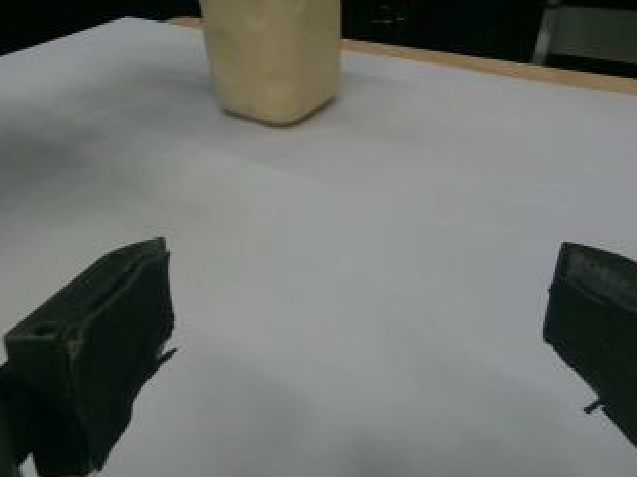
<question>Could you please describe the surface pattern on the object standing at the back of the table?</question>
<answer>It has shallow, rounded dimples on its sides.</answer>
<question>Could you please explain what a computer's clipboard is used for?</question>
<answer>It temporarily holds copied or cut data so that it can be pasted elsewhere.</answer>
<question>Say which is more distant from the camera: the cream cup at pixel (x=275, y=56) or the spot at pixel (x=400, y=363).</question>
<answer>The cream cup at pixel (x=275, y=56).</answer>
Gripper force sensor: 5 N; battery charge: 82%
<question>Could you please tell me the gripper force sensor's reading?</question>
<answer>It reads 5 N.</answer>
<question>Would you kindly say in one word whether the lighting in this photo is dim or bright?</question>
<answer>Dim</answer>
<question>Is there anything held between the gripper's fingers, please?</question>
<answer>No, nothing is held.</answer>
